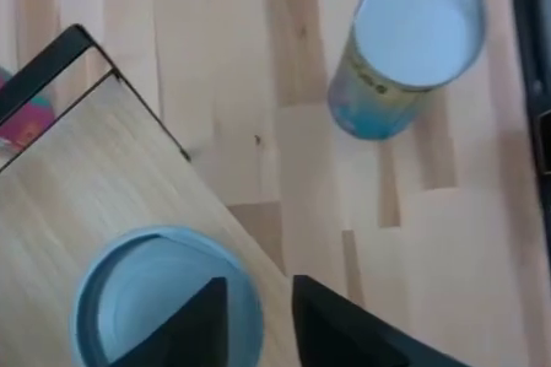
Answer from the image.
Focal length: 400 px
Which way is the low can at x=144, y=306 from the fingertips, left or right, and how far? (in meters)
left by 0.037 m
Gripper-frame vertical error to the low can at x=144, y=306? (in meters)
down by 0.017 m
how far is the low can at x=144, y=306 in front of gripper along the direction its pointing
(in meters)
0.021 m
